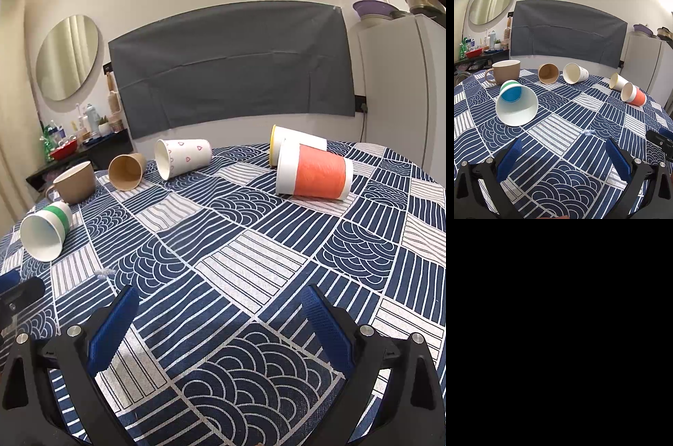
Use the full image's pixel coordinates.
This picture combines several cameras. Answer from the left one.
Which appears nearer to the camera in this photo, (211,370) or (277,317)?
(211,370)

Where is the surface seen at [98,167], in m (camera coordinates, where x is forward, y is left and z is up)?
(0.810, 0.561, 0.254)

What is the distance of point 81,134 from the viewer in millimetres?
942

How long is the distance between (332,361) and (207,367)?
0.080 metres

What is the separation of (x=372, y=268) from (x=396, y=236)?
0.063 metres

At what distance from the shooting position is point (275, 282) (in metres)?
0.162

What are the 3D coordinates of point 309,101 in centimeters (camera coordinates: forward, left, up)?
(79.6, -39.9, 55.9)

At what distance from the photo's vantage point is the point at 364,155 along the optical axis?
36.6cm

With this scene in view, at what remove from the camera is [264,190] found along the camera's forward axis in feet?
0.943

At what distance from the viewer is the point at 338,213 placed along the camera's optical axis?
22.0cm

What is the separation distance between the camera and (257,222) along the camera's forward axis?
23.0 cm

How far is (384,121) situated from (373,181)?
27.08 inches

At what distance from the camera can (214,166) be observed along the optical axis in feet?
1.294

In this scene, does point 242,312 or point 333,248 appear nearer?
point 242,312

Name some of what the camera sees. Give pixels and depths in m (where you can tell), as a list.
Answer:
- yellow-rimmed cup [299, 138]
- orange-banded cup [316, 174]: 0.218 m
- white heart-print cup [182, 158]: 0.342 m

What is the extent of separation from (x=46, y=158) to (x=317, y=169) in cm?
148.0

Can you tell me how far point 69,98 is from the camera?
0.848 metres

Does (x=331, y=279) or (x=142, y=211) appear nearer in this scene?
(x=331, y=279)
